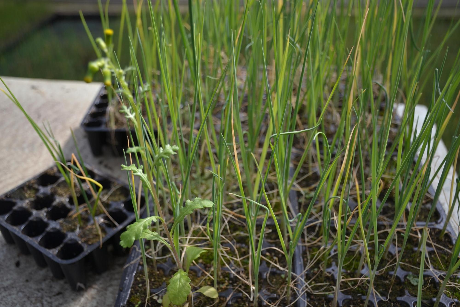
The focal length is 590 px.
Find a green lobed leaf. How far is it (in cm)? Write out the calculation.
Location: (135, 231)
Edges: (119, 244), (154, 215)
Size in pixels = √((154 − 119)² + (244 − 215)²) = 45 px
Real size ≈ 5.0 cm
Depth = focal length × real size / size in pixels = 590 × 5.0 / 45 = 65.6 cm
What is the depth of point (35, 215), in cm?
91.8
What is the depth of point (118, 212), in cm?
93.6
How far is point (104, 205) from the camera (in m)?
0.959
